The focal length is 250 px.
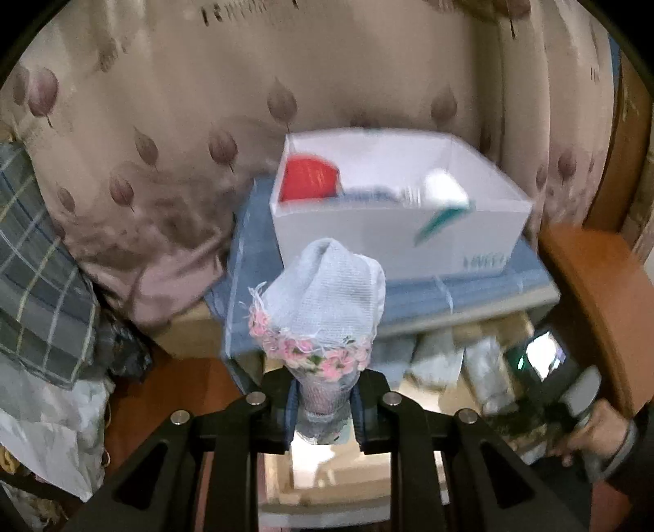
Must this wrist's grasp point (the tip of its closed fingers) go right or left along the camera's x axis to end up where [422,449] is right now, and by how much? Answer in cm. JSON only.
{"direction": "right", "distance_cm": 2.7}

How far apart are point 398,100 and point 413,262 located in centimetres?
30.4

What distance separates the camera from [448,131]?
0.388 meters

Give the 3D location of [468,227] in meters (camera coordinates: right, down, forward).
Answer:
(0.153, -0.058, 0.230)

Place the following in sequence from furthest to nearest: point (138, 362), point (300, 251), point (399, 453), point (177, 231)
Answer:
1. point (138, 362)
2. point (177, 231)
3. point (300, 251)
4. point (399, 453)

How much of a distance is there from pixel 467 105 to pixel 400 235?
1.166ft

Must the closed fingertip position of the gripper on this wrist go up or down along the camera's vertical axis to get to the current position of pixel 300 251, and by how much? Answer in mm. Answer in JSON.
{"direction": "up", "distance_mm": 64}

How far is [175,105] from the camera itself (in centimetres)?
30.2

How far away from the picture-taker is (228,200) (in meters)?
0.524

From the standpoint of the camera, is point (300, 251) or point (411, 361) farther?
point (411, 361)

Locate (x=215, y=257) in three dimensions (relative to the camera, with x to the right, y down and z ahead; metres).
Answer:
(-0.279, -0.062, 0.602)

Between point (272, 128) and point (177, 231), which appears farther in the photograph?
point (177, 231)

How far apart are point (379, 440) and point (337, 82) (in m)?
0.455

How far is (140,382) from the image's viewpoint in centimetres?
65.5

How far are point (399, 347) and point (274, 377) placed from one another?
0.926ft

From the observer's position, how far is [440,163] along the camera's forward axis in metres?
0.390

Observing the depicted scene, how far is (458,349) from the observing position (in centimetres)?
32.9

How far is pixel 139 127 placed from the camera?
305 millimetres

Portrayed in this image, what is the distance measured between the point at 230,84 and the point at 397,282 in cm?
41.7

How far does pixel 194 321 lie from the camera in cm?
54.9

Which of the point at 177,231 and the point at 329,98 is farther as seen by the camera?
the point at 177,231

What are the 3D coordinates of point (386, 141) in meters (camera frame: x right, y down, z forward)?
(0.106, -0.236, 0.365)

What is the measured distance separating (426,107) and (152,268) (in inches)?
29.97

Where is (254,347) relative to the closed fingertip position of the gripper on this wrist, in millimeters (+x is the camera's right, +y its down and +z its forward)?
(-71, 32, 114)

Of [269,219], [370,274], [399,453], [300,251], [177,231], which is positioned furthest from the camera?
[177,231]

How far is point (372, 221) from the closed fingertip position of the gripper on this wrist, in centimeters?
13.6

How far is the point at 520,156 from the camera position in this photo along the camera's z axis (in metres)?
0.316
